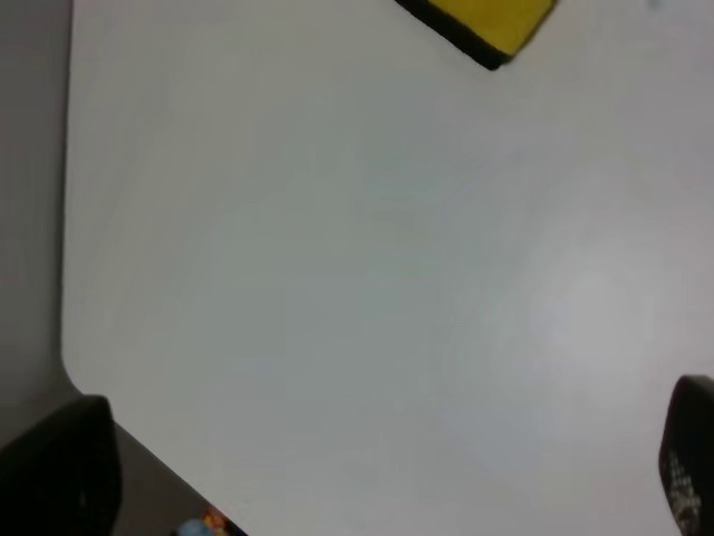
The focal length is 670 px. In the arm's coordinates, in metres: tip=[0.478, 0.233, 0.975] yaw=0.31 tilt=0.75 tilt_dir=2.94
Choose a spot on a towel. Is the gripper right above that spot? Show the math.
Towel: pixel (485, 22)
Spot straight below the gripper: (686, 314)
Error right in the image ≈ -0.092 m
Error up in the image ≈ 0.138 m
Image right, in the arm's axes = (cos(yaw), sin(yaw)) = (cos(0.31), sin(0.31)) = (0.952, 0.305)
Image up, in the arm's axes = (-sin(yaw), cos(yaw)) = (-0.305, 0.952)
Move = error right * image right + error up * image up = -0.092 * (0.952, 0.305) + 0.138 * (-0.305, 0.952) = (-0.130, 0.103) m
New position = tip + move = (0.478, 0.233) + (-0.130, 0.103) = (0.348, 0.336) m
Length of the move = sqrt((-0.130)^2 + 0.103^2) = 0.166 m
Lined up (within 0.02 m)? 0.166 >= 0.02, so no
